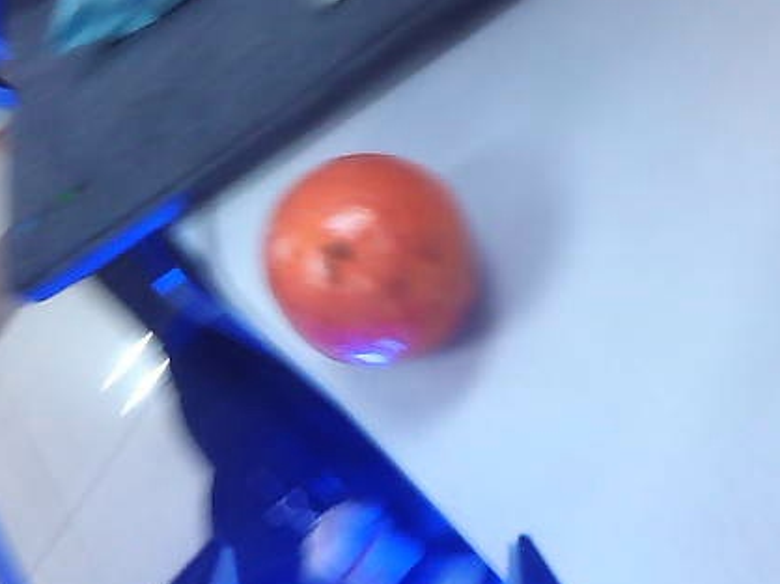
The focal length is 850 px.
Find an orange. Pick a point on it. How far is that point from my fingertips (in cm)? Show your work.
Where the fingertips would meet: at (371, 551), depth ≈ 9.6 cm
Orange: at (370, 258), depth ≈ 28.2 cm
Forward = object depth - fingertip depth = 28.2 - 9.6 = 18.6 cm
Right of the fingertips ≈ -1.8 cm
Down from the fingertips ≈ -2.5 cm
Total distance = sqrt(forward^2 + right^2 + down^2) = sqrt(18.6^2 + (-1.8)^2 + (-2.5)^2) = 18.9 cm
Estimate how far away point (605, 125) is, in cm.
33.4
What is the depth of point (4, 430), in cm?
194.7
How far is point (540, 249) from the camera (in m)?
0.33
